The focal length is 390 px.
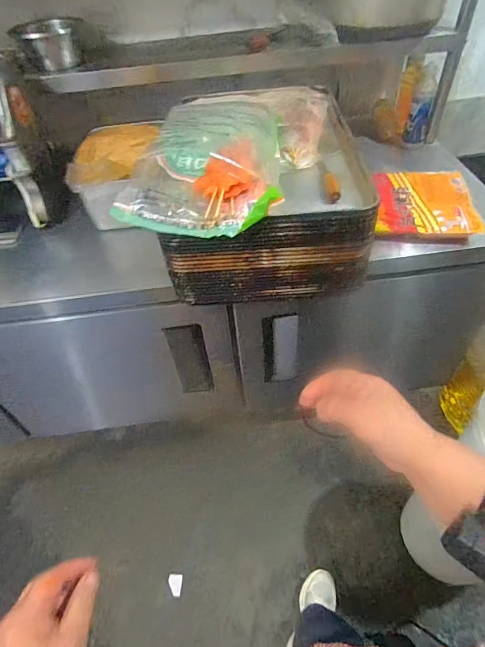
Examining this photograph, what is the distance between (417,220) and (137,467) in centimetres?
123.2

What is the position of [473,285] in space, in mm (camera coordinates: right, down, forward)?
(678, -110, 1137)

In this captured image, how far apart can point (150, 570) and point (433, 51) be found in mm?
1744

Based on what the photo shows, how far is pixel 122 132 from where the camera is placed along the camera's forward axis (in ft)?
3.581

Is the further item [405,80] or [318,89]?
[405,80]

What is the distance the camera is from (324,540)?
4.022ft

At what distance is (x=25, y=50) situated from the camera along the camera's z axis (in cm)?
102.5

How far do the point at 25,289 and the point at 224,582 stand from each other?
1120 millimetres

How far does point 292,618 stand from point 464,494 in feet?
3.493

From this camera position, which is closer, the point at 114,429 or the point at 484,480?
the point at 484,480

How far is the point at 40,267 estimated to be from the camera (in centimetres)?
119.9

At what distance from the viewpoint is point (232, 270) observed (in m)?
0.760

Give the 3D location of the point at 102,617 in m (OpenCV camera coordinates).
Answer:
(-0.407, 0.854, 1.122)

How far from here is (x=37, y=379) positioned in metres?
1.327

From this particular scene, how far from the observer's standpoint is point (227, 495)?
1.326 meters

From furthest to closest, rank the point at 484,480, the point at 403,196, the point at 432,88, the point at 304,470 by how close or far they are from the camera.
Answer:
1. the point at 304,470
2. the point at 432,88
3. the point at 403,196
4. the point at 484,480

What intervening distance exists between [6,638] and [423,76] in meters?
1.410

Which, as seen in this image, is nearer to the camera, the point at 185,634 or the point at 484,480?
the point at 484,480

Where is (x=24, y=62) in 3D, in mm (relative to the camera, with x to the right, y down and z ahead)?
(-586, -701, 1039)

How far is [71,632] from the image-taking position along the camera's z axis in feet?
0.998

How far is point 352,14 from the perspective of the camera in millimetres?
973

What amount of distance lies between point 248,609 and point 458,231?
3.807 ft

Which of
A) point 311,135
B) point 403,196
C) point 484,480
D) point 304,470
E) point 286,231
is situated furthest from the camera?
point 304,470
